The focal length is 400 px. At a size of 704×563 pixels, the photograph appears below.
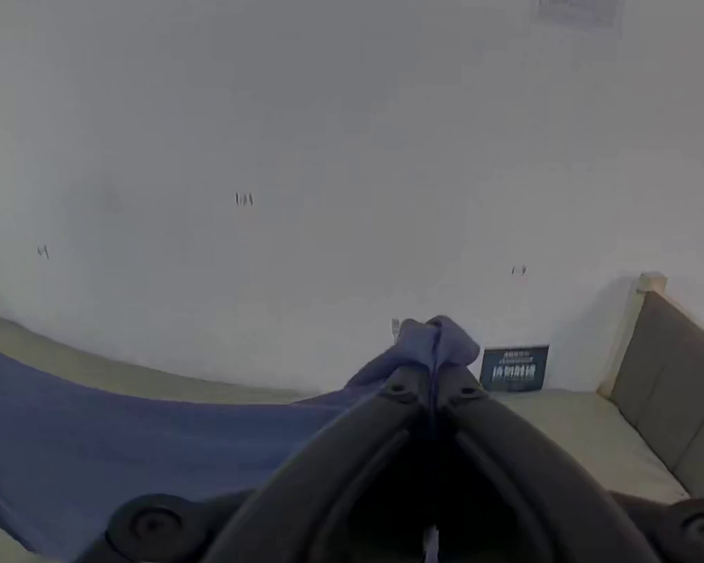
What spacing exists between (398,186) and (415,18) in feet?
1.09

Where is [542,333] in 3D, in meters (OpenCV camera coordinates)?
(0.456, 0.144, 0.895)

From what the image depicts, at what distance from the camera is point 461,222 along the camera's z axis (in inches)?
30.87

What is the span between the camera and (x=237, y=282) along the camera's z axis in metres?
0.88

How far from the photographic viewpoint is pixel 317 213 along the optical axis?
79.8cm

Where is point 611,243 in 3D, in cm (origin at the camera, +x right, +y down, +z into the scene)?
(60.0, -6.6, 78.2)

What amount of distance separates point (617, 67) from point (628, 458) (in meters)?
0.86

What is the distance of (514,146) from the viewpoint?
2.321ft

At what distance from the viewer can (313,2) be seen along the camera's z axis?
622 mm

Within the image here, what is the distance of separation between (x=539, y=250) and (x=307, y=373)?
0.62m

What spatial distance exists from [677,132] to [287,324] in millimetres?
1025

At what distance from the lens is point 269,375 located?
97.6 centimetres

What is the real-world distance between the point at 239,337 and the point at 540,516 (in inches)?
36.91

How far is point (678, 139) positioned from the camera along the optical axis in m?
0.66

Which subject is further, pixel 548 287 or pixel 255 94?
pixel 548 287

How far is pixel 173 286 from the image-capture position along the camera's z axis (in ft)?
2.94

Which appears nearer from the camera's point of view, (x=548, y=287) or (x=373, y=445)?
(x=373, y=445)

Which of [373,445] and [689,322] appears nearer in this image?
[373,445]

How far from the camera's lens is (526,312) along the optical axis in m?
0.87

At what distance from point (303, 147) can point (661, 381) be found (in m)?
0.91

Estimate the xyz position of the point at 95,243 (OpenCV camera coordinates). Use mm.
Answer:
(-644, -57, 874)
